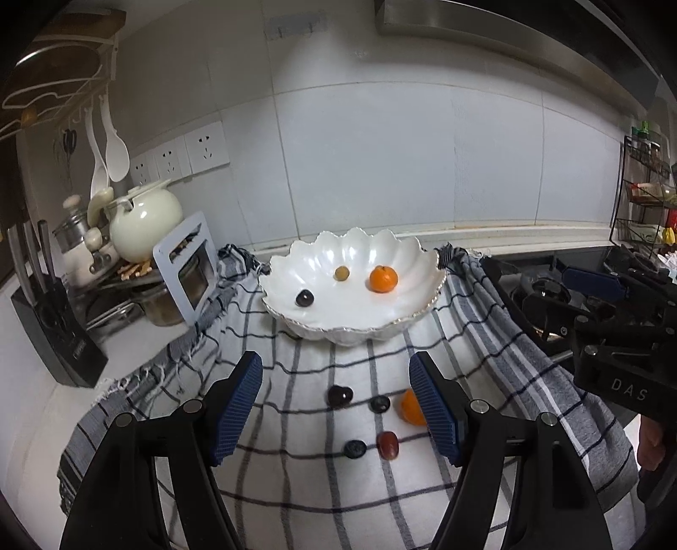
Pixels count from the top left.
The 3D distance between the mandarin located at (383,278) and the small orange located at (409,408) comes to 22.8 cm.
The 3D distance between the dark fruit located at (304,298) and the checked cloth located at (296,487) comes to 27.9 cm.
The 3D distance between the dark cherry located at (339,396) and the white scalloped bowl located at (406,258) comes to 28.6 cm.
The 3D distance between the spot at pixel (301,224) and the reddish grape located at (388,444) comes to 43.3 cm.
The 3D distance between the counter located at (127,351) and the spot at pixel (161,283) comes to 17.5 cm.
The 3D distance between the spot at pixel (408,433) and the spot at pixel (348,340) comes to 13.0 cm.
